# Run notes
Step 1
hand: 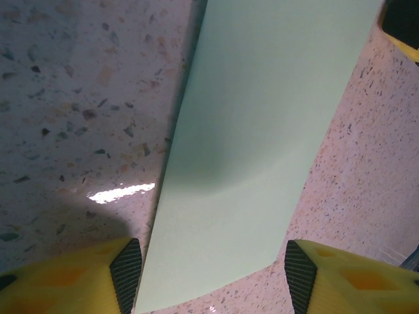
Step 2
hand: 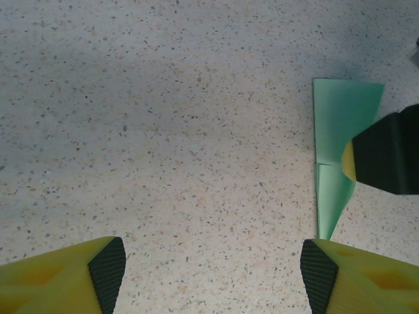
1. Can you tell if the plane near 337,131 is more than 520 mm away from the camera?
No
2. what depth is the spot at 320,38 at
300 mm
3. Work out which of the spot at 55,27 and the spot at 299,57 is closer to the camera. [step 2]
The spot at 55,27
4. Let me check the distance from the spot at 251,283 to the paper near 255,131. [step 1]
103 mm
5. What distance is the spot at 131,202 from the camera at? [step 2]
213 mm
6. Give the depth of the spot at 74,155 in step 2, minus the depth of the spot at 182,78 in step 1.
124 mm
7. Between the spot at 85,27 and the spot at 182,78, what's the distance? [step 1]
30 mm
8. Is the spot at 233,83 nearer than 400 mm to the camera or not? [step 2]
Yes
